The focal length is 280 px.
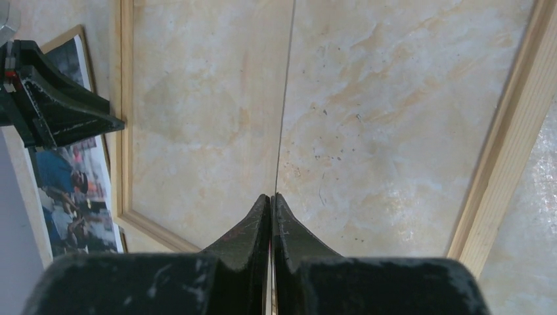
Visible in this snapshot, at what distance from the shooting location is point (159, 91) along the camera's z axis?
353 mm

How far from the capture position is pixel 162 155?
1.216ft

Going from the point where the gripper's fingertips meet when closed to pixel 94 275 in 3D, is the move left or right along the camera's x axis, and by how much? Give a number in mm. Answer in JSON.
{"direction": "left", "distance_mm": 17}

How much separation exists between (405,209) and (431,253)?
0.131 feet

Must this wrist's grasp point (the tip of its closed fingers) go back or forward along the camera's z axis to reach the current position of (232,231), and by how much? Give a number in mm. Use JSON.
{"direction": "back", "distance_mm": 56}

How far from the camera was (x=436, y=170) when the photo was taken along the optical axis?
0.700 feet

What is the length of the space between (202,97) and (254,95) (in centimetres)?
7.1

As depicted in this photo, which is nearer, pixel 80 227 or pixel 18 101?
pixel 18 101

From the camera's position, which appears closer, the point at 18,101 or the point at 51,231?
the point at 18,101

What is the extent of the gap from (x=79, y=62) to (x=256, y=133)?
0.331 meters

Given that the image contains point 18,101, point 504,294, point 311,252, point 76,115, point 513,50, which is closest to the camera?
point 311,252

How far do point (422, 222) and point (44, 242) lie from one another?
758mm

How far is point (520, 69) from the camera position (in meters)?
0.180

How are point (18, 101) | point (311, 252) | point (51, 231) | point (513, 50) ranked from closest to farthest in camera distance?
point (311, 252) < point (513, 50) < point (18, 101) < point (51, 231)

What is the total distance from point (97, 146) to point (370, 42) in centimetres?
42.2

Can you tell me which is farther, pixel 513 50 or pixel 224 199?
pixel 224 199

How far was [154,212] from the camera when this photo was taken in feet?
1.314

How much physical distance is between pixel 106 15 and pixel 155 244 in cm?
32.2

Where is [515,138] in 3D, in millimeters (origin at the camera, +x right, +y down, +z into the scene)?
(158, -14, 186)

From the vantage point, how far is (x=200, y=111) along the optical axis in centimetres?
32.4

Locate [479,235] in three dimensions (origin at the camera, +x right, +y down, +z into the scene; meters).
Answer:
(0.147, 0.056, 0.205)

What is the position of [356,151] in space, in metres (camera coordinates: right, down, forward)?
(0.066, -0.006, 0.242)

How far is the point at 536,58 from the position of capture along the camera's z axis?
17.5 cm

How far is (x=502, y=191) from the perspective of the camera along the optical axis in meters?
0.194

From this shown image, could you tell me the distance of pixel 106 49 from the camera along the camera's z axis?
39.5 centimetres

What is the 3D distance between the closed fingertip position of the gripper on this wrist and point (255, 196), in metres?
0.158

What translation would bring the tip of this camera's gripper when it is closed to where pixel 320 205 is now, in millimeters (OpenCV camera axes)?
(44, 22, 118)
